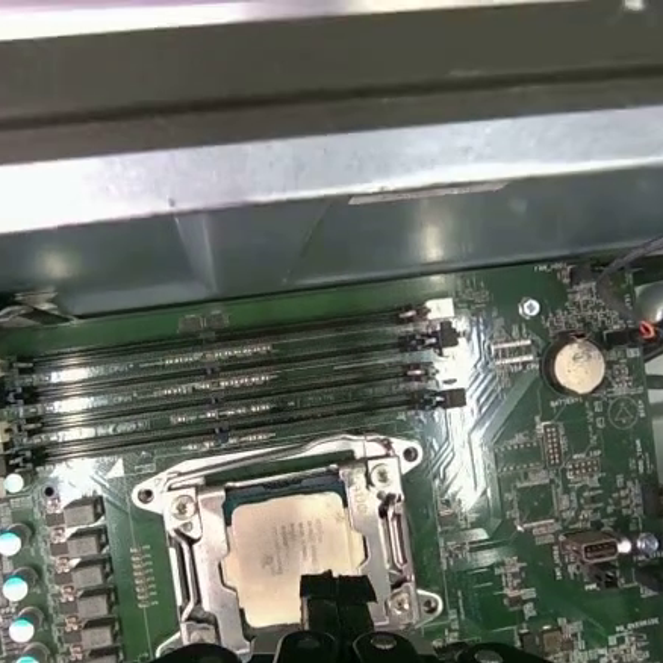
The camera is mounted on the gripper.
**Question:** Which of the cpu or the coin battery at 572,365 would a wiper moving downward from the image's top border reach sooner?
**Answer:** the coin battery

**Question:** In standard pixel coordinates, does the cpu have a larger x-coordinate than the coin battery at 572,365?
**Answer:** no

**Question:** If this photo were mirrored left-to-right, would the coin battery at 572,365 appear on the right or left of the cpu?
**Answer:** left

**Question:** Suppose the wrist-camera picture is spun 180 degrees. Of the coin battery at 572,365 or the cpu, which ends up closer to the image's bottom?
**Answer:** the coin battery

